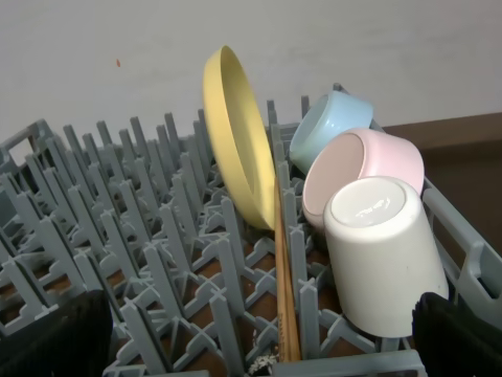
Prompt: Measure the sideways offset of the cup @ 366,152 from the jaws. Tell me briefly.
Response: 3.3 inches to the right, more or less.

Prompt: How deep is the cup @ 366,152 relative to the fingertips, in the gripper's pointing direction? Tell me briefly.
Response: The cup @ 366,152 is 7.3 inches ahead.

